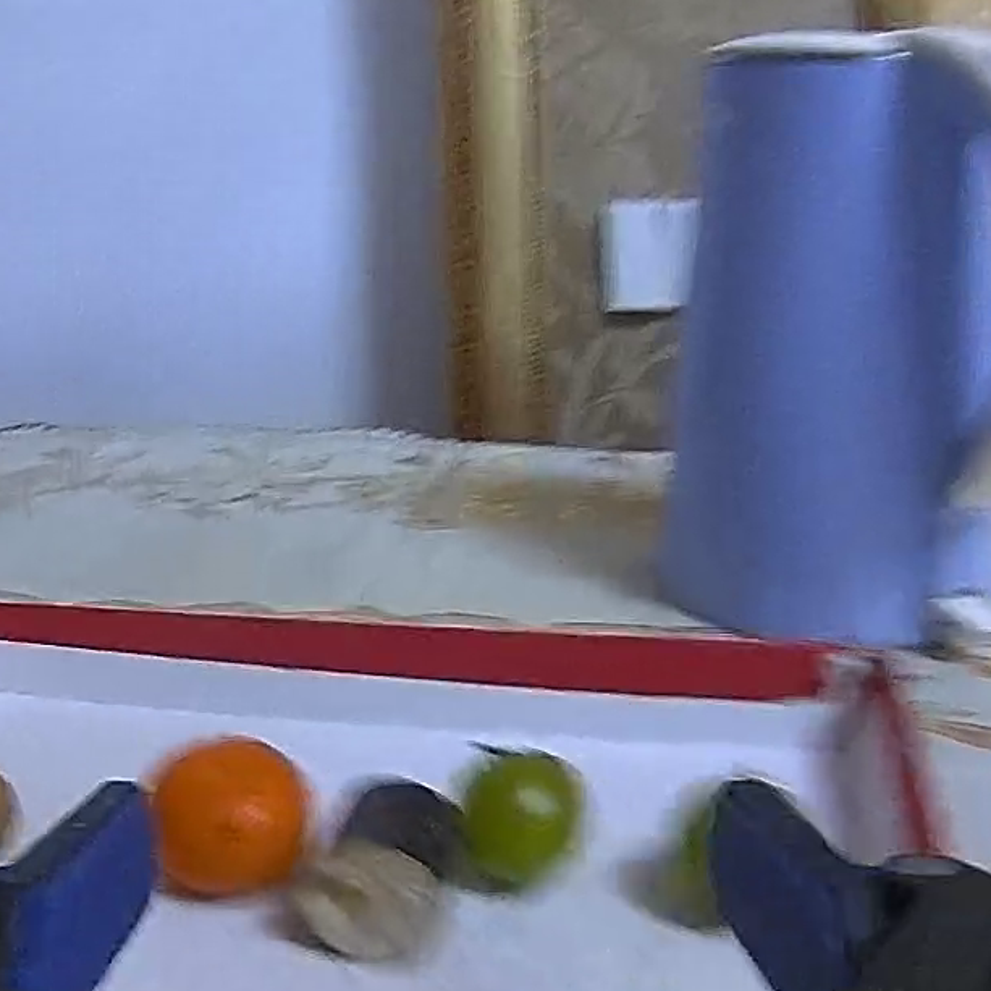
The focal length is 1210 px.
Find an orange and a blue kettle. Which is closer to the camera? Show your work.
Orange: pixel (227, 805), depth ≈ 29.4 cm
Blue kettle: pixel (893, 330), depth ≈ 41.4 cm
Compare the depths: 29.4 < 41.4
Answer: orange
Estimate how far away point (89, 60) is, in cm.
102.2
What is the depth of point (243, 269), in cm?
107.1
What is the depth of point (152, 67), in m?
1.024
